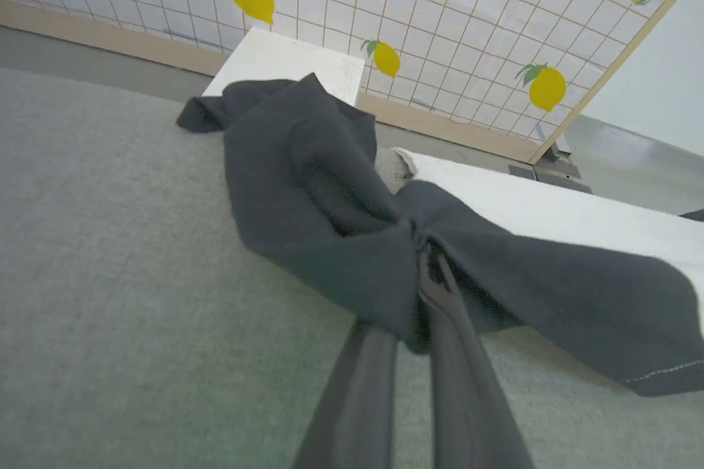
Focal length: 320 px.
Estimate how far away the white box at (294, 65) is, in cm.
53.3
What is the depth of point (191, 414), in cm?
10.3
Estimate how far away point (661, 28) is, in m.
0.661
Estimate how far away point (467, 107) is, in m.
0.681
